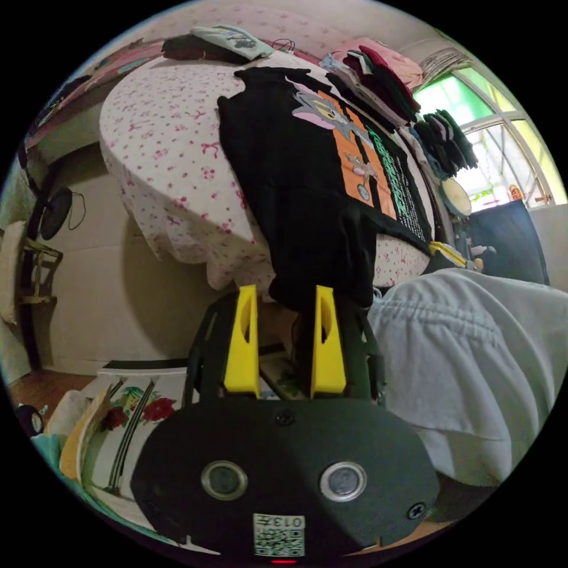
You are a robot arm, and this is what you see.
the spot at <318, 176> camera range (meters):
0.229
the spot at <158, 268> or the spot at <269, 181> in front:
spot at <269, 181>
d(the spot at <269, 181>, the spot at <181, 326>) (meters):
0.881
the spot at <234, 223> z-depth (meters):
0.170
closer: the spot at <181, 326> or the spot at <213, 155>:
spot at <213, 155>
